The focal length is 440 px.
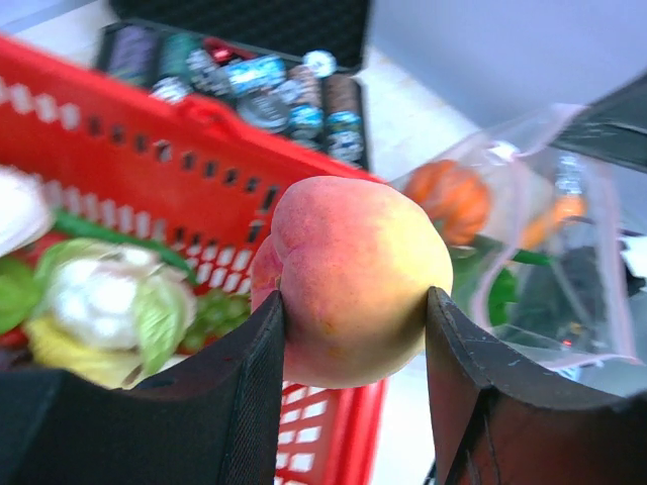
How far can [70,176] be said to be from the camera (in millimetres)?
359

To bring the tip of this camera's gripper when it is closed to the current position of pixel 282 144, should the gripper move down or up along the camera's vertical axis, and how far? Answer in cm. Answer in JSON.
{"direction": "up", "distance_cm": 8.4}

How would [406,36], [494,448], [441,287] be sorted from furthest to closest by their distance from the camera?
1. [406,36]
2. [441,287]
3. [494,448]

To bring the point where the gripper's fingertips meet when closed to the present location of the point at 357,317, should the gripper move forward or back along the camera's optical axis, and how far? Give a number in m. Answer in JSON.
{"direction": "back", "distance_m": 0.020}

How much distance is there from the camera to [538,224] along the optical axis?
32.0 cm

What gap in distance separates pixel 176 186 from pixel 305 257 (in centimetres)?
24.1

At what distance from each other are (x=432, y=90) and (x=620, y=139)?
0.526 meters

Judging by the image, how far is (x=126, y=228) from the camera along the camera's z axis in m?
0.402

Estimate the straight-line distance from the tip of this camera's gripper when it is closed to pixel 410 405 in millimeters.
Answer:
387

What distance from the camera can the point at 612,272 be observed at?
0.284m

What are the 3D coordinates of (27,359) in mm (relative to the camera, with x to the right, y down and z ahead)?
(-218, 87, 340)

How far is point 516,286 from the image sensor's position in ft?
1.150

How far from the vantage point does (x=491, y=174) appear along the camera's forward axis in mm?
302

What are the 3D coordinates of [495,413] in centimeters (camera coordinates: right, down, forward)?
(2.7, 2.7, 6.6)

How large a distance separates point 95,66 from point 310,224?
1.604 ft

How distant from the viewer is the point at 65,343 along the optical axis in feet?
1.150

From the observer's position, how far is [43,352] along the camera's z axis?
345 mm

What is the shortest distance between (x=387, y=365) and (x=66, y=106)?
28.0cm

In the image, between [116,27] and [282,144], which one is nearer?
[282,144]

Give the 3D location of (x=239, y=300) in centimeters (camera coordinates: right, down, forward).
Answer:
(-8.1, 5.7, 43.5)

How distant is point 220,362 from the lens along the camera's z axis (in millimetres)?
87

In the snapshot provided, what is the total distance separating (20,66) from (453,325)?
0.307 metres

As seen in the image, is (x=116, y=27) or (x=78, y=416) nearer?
(x=78, y=416)

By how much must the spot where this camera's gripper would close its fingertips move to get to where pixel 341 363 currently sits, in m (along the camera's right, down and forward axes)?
(-0.007, 0.018, -0.014)

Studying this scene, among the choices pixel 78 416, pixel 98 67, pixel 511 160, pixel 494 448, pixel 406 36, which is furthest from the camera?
pixel 406 36

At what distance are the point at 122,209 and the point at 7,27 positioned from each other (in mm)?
374

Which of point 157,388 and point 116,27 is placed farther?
point 116,27
